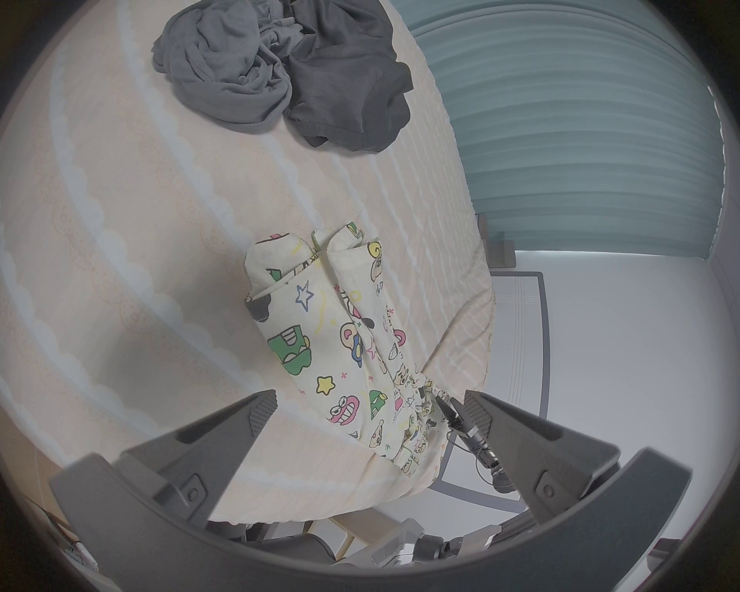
In camera coordinates, the spot at (x=384, y=172) has a depth of 29.8 centimetres.
From the viewpoint of this photo, the spot at (x=485, y=214) is 142.5 centimetres away.
Relative to the camera, the spot at (x=203, y=383) sits at a depth of 11.5 centimetres.
Along the camera's viewing axis, the spot at (x=214, y=244) is 12.4 centimetres out.
The spot at (x=313, y=331) sits 18.0 centimetres from the camera.
